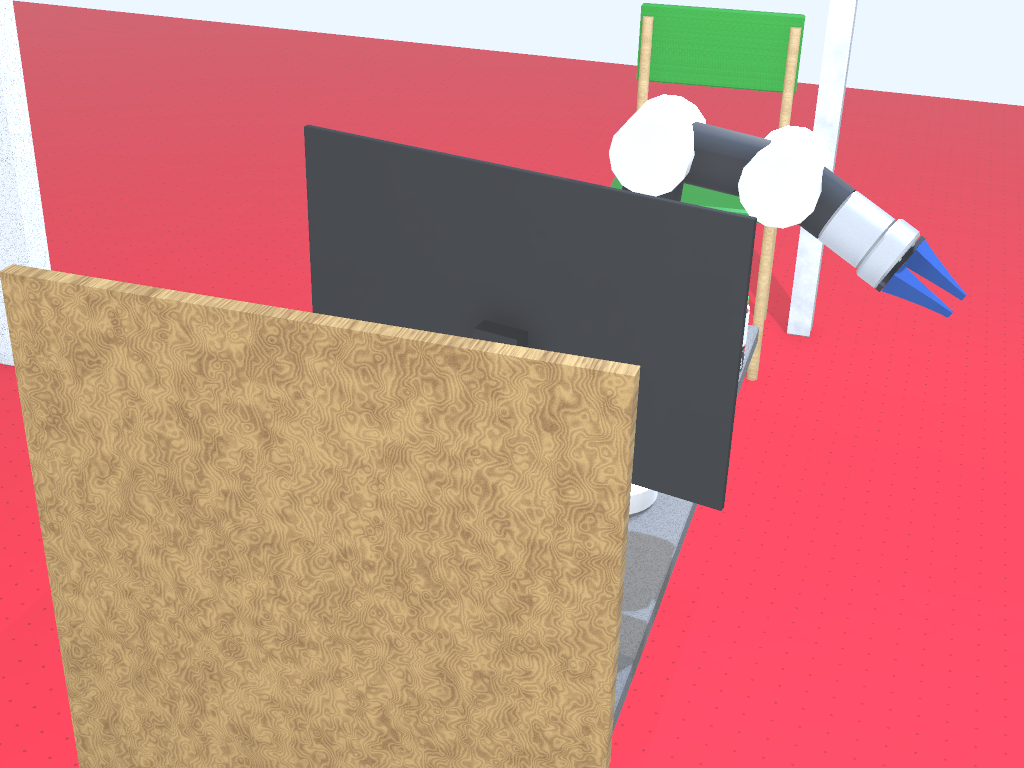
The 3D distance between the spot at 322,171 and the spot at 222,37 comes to 17.6 ft.
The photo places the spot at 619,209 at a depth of 4.5 ft.
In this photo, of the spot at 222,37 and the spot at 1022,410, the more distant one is the spot at 222,37.
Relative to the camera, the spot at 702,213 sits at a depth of 4.4 ft.
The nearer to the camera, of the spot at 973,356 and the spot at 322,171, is the spot at 322,171.
